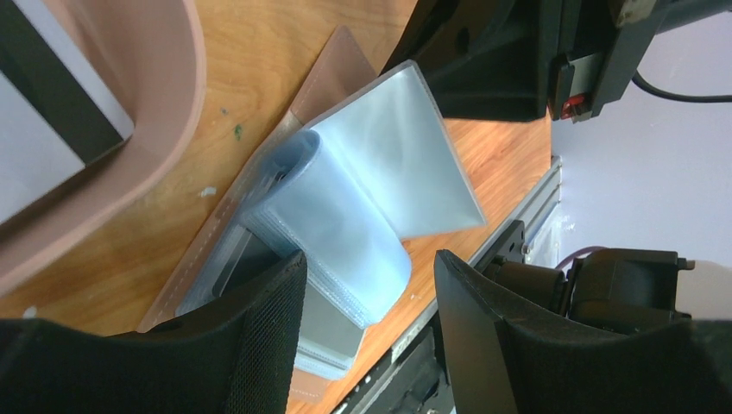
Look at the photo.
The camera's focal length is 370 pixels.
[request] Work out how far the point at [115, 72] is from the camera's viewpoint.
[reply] It's 10.2cm away.
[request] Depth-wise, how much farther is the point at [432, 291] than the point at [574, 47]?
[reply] Looks like 15.8cm.
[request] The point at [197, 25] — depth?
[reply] About 8.3cm.
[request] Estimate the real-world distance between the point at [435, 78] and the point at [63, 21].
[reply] 11.6cm
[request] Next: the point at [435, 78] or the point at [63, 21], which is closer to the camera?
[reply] Closer: the point at [63, 21]
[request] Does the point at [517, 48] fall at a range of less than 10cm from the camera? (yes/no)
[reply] no
